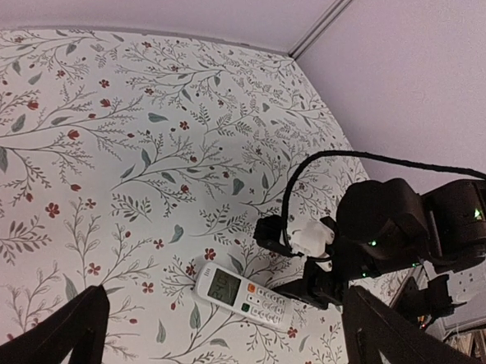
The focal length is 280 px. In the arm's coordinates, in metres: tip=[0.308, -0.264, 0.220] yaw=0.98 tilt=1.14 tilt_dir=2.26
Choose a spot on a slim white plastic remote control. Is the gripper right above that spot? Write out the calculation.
Slim white plastic remote control: at (219, 285)
Where the gripper would land: (115, 318)
Gap right in the picture ~ 0.111 m
Gap up in the picture ~ 0.050 m
Picture right, in the arm's axes = (cos(yaw), sin(yaw)) = (cos(0.98), sin(0.98)) = (0.557, 0.830)
Picture up, in the arm's axes = (-sin(yaw), cos(yaw)) = (-0.830, 0.557)
Move = gap right * picture right + gap up * picture up = 0.111 * (0.557, 0.830) + 0.050 * (-0.830, 0.557) = (0.020, 0.120) m
Target = tip + move = (0.308, -0.264) + (0.020, 0.120) = (0.328, -0.144) m
Distance to move = sqrt(0.020**2 + 0.120**2) = 0.122 m
Lined up (within 0.02 m)? 0.122 >= 0.02, so no
